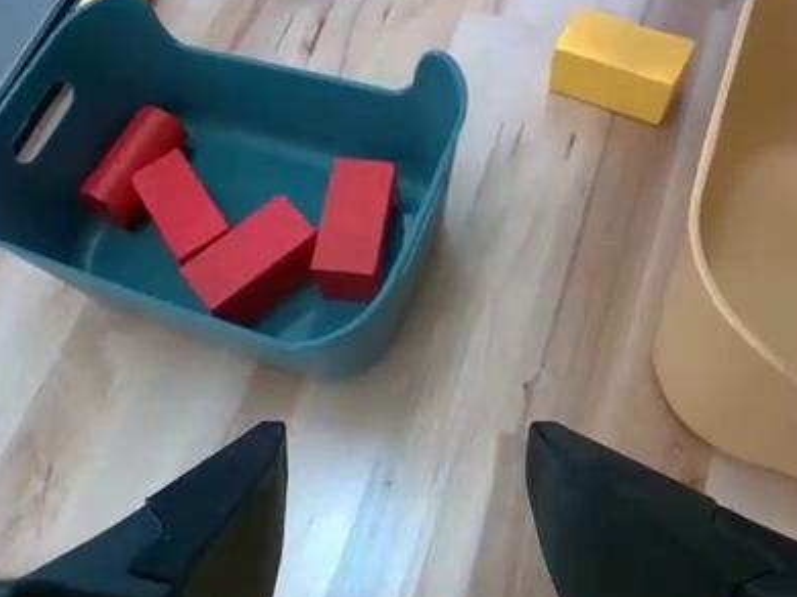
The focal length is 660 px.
From one end to the other, the yellow block @ 618,60 is roughly 60 mm.
The yellow block @ 618,60 has a depth from the camera of 317 mm.
The actual distance between the teal tray @ 278,117 and the yellow block @ 618,60 is close to 170 mm.
From the viewpoint of this photo, the teal tray is 348 mm away.
